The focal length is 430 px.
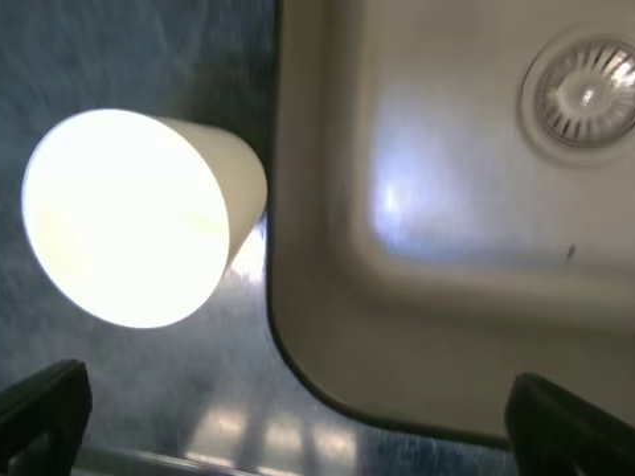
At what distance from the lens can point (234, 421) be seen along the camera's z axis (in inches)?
10.13

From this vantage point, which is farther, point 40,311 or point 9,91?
point 40,311

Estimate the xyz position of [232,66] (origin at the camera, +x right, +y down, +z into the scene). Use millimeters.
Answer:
(-41, -81, 205)

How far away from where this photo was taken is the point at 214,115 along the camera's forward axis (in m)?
0.211

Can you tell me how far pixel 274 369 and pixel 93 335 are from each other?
11.4 centimetres

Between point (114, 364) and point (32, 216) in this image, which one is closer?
point (32, 216)

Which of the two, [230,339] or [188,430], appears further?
[188,430]

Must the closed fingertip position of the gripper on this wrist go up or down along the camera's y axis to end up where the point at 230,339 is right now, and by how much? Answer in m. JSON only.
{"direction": "down", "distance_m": 0.026}

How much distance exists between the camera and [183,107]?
211mm

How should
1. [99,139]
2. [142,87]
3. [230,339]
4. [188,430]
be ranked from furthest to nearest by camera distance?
[188,430] → [230,339] → [142,87] → [99,139]

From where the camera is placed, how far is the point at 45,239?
0.147 m

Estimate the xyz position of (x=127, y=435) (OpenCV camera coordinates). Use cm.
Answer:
(-12.3, 12.8, 27.4)

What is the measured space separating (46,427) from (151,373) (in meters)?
0.193

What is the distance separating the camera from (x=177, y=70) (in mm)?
207

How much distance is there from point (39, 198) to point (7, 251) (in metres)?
0.144

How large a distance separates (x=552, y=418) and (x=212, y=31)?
201 mm

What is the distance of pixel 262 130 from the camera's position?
0.690ft

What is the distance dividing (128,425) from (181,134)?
0.716ft

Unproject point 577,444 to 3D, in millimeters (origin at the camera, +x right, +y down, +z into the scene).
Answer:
(43, 35, 73)

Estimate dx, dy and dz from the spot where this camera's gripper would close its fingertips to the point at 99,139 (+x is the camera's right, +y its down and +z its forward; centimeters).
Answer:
(-6.6, -6.3, 3.7)

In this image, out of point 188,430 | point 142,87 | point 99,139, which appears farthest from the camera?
point 188,430

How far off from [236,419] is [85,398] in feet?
0.589

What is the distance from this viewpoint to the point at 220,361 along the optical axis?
24.8 cm

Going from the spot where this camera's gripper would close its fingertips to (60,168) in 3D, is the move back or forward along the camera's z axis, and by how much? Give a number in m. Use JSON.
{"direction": "forward", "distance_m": 0.041}

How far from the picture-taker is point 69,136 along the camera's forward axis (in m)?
0.136

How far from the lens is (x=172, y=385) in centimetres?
25.8

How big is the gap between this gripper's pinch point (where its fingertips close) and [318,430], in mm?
171
